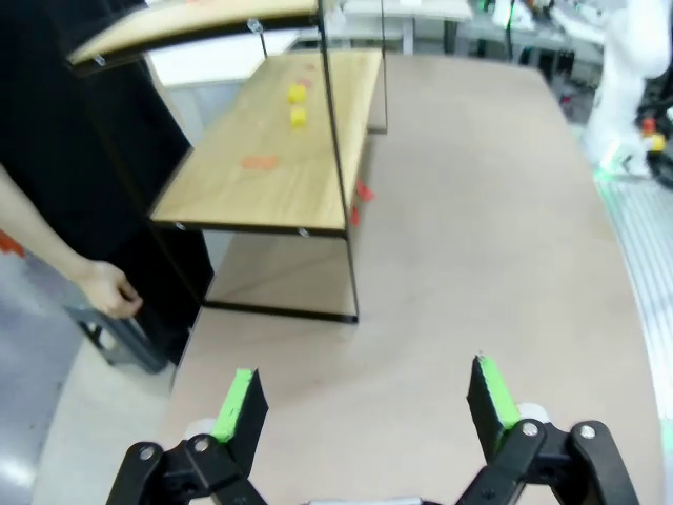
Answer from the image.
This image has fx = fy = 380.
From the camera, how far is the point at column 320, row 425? Around 0.372 m.
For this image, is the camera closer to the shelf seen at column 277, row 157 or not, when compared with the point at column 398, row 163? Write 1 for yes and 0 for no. 1
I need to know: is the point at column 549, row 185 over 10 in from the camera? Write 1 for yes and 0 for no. 1
